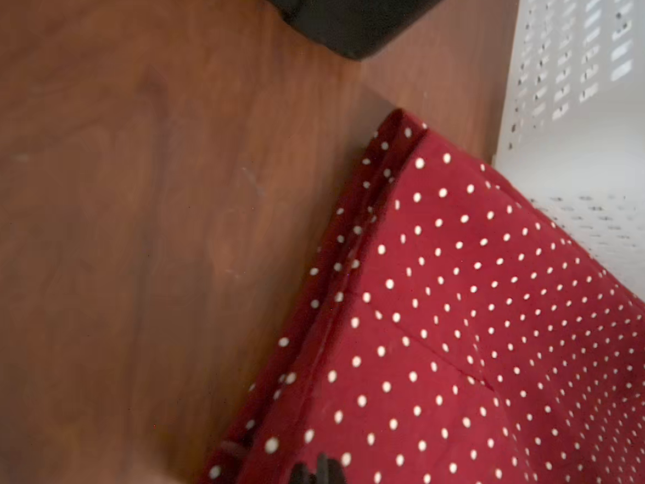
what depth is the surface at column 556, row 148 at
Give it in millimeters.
177 millimeters.

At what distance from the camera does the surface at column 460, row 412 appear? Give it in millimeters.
169 millimeters.

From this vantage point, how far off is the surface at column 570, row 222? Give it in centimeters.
20.3 centimeters.

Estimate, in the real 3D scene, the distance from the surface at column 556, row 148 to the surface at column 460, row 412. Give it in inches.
4.9 inches.

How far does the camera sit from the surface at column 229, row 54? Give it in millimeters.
151 millimeters.

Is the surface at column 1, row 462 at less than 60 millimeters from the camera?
No.

